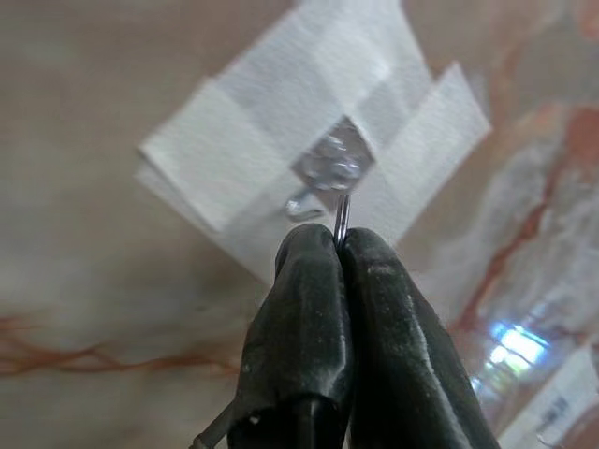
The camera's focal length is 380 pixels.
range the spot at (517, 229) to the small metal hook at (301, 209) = 11.9cm
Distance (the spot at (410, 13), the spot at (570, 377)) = 29.4cm
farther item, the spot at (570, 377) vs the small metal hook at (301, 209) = the spot at (570, 377)
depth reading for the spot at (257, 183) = 11.8cm
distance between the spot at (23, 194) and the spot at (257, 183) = 6.1cm
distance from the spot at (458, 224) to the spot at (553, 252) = 8.2cm
